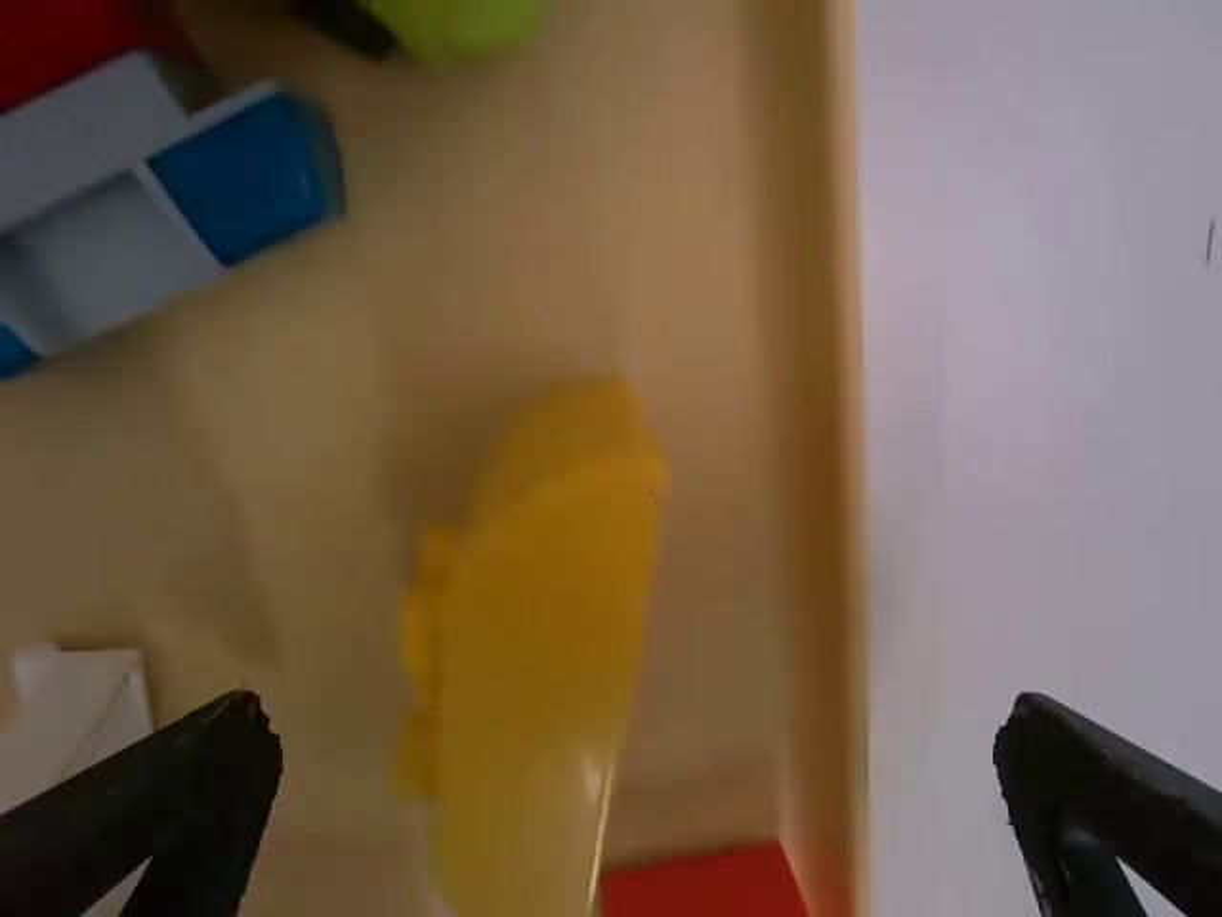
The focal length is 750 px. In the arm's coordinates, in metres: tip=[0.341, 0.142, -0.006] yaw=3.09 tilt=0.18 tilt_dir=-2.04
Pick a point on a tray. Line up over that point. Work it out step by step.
Tray: pixel (825, 381)
Spot straight below the gripper: (631, 736)
Offset right in the picture ≈ 0.028 m
Offset up in the picture ≈ 0.042 m
Picture right, in the arm's axes = (cos(yaw), sin(yaw)) = (cos(3.09), sin(3.09)) = (-0.999, 0.052)
Picture up, in the arm's axes = (-sin(yaw), cos(yaw)) = (-0.052, -0.999)
Move = offset right × picture right + offset up × picture up = 0.028 × (-0.999, 0.052) + 0.042 × (-0.052, -0.999) = (-0.030, -0.041) m
Target = tip + move = (0.341, 0.142) + (-0.030, -0.041) = (0.311, 0.101) m
Length of the move = √((-0.030)² + (-0.041)²) = 0.051 m
Lined up before moving (within 0.02 m)? 0.051 ≥ 0.02, so no
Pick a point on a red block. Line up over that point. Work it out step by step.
Red block: pixel (709, 887)
Spot straight below the gripper: (631, 736)
Offset right in the picture ≈ 0.014 m
Offset up in the picture ≈ -0.041 m
Picture right, in the arm's axes = (cos(yaw), sin(yaw)) = (cos(3.09), sin(3.09)) = (-0.999, 0.052)
Picture up, in the arm's axes = (-sin(yaw), cos(yaw)) = (-0.052, -0.999)
Move = offset right × picture right + offset up × picture up = 0.014 × (-0.999, 0.052) + (-0.041) × (-0.052, -0.999) = (-0.012, 0.042) m
Target = tip + move = (0.341, 0.142) + (-0.012, 0.042) = (0.329, 0.184) m
Length of the move = √((-0.012)² + 0.042²) = 0.044 m
Lined up before moving (within 0.02 m)? 0.044 ≥ 0.02, so no
